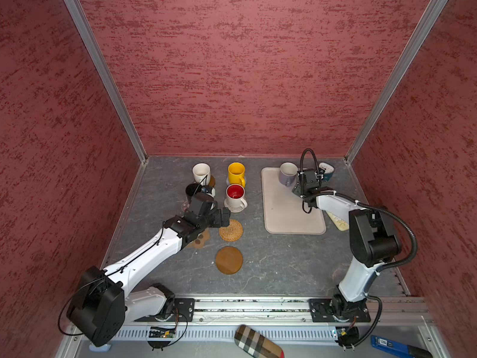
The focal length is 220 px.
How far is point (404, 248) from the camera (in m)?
0.873
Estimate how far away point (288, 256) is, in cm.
88.5
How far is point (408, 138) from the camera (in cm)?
84.8
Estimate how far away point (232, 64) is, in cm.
86.2
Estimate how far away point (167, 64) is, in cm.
86.7
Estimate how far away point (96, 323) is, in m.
0.402
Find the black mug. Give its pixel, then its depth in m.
(191, 189), 0.951 m
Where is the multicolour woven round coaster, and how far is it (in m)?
(239, 209), 1.019 m
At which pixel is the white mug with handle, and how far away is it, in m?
(201, 171), 1.070 m
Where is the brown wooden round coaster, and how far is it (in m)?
(229, 259), 0.874 m
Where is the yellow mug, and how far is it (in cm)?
(235, 170), 108.2 cm
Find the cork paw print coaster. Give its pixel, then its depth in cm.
(203, 237), 92.9 cm
